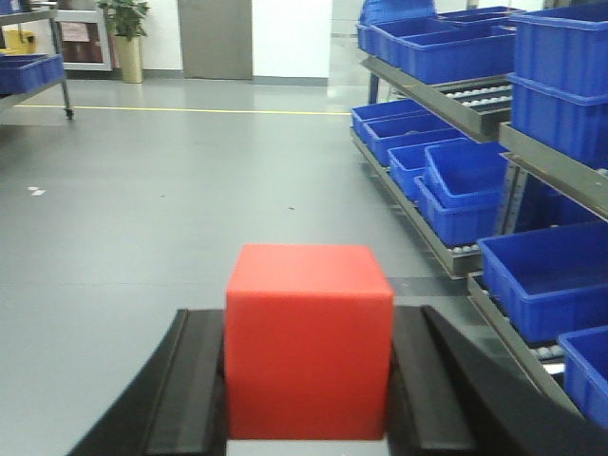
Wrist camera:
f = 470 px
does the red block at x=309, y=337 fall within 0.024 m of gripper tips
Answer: Yes.
